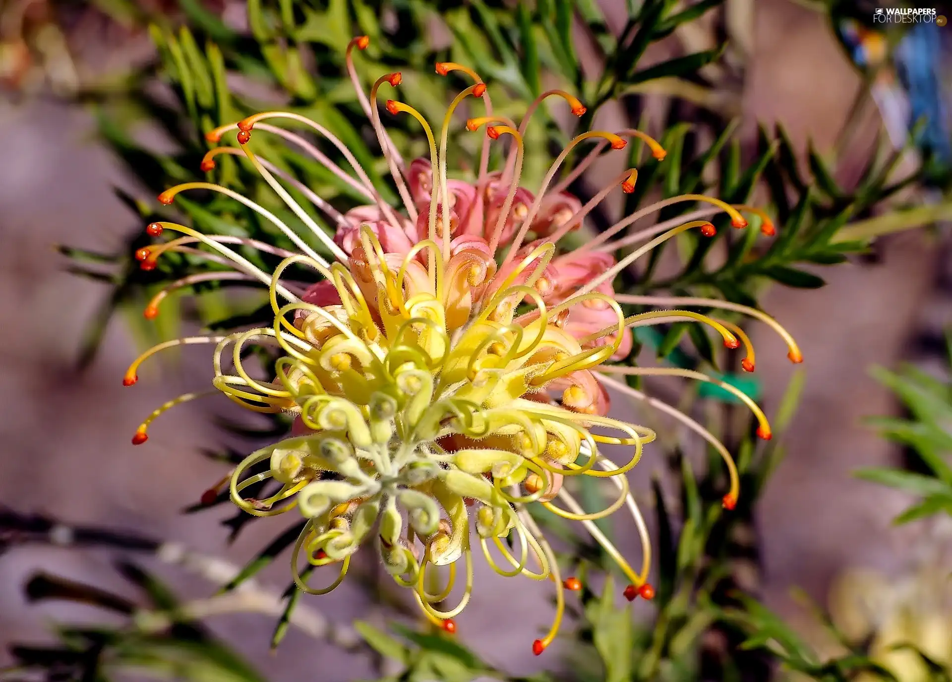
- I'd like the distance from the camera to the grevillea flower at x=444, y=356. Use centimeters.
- 14.2cm or so.
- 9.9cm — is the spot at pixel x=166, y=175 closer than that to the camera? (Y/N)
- N.
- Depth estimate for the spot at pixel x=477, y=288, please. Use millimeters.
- I'd estimate 155mm.
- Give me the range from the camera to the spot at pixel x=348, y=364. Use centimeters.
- About 14.4cm.
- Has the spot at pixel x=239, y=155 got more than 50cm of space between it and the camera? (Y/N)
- N.
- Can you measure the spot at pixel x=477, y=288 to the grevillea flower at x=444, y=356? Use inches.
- Roughly 0.7in in a straight line.
